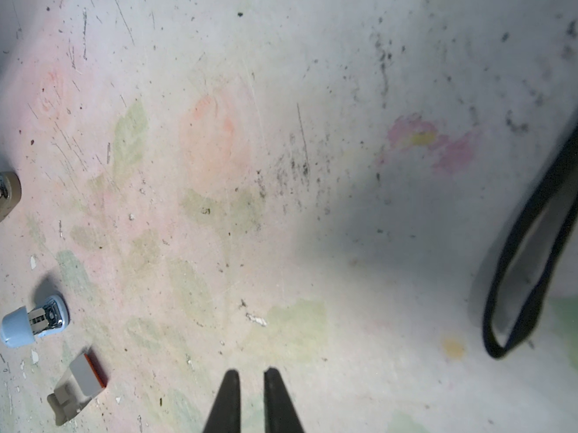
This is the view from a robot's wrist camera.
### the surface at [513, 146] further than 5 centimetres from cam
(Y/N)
Y

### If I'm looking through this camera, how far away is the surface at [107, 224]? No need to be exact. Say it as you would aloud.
Nineteen centimetres

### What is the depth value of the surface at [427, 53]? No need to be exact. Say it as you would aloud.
Eleven centimetres

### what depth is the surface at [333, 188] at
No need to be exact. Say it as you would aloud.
Twelve centimetres

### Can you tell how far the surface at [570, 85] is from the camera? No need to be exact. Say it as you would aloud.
Ten centimetres

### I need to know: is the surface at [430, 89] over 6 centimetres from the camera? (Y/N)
Y

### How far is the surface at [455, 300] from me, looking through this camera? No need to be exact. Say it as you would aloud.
Eleven centimetres

